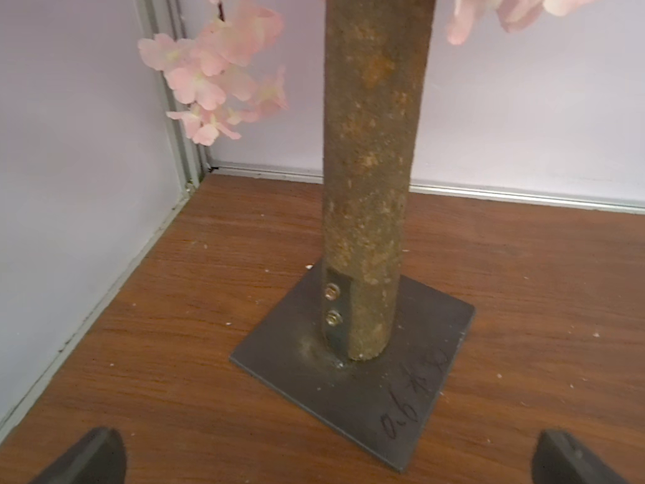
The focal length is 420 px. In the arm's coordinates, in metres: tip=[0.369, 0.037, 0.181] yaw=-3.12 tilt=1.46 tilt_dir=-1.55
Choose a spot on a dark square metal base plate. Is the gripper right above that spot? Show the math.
Dark square metal base plate: at (373, 400)
Spot straight below the gripper: below the image
Gap right in the image ≈ 0.027 m
Gap up in the image ≈ 0.105 m
Image right, in the arm's axes = (cos(yaw), sin(yaw)) = (cos(-3.12), sin(-3.12)) = (-1.000, -0.022)
Image up, in the arm's axes = (-sin(yaw), cos(yaw)) = (0.022, -1.000)
Move = gap right * image right + gap up * image up = 0.027 * (-1.000, -0.022) + 0.105 * (0.022, -1.000) = (-0.025, -0.106) m
Goal = tip + move = (0.369, 0.037) + (-0.025, -0.106) = (0.344, -0.069) m
Distance to move = sqrt((-0.025)^2 + (-0.106)^2) = 0.109 m
Lined up (within 0.02 m)? 0.109 >= 0.02, so no
